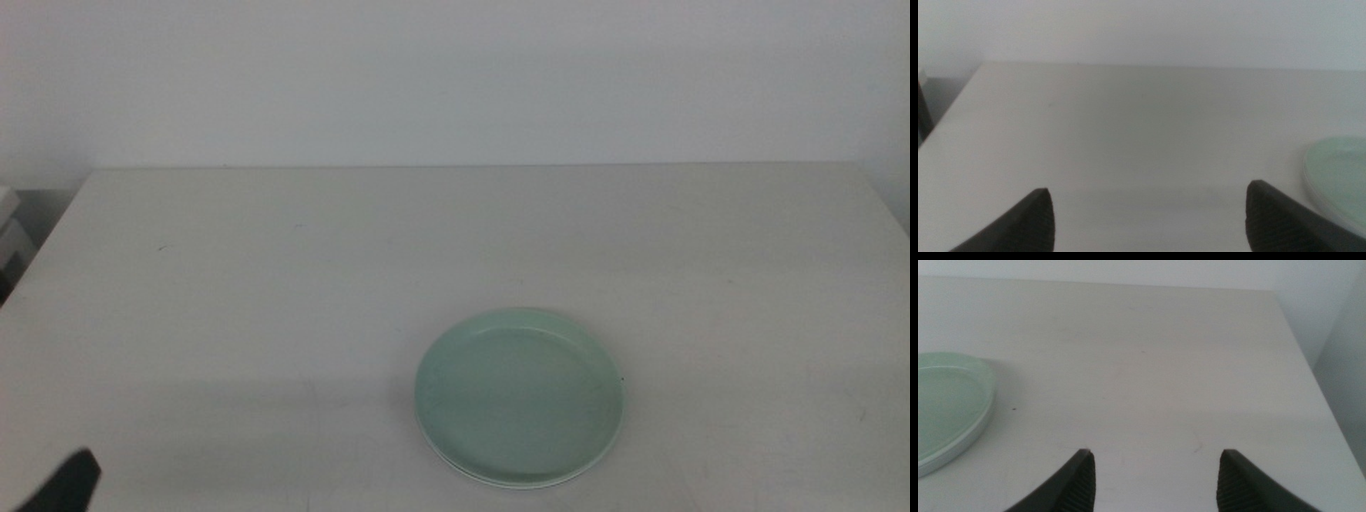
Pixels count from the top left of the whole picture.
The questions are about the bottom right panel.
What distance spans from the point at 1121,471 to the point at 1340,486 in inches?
7.87

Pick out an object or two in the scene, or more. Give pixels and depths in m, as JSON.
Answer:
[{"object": "green bowl", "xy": [948, 406], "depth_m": 0.349}]

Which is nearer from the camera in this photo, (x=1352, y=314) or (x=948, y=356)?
(x=948, y=356)

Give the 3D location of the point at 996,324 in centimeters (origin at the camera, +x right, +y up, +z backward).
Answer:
(-22.7, 9.6, -49.7)

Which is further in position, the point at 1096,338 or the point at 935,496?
the point at 1096,338

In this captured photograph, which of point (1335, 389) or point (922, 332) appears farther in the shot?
point (1335, 389)

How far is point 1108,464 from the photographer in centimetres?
30.2

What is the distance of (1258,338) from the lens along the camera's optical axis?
1.610 ft

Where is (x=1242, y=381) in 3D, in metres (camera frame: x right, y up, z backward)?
(0.129, 0.005, -0.408)

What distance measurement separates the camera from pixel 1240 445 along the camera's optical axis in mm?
325

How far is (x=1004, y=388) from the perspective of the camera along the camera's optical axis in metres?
0.387

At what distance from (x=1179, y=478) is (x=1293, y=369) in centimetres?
24.5

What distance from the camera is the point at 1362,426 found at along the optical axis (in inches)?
20.82

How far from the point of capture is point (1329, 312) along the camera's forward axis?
25.02 inches

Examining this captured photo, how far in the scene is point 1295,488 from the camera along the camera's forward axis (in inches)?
11.29

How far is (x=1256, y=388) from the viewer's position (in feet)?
1.306

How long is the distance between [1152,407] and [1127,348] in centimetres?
12.9

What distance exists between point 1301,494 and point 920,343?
20.17 inches
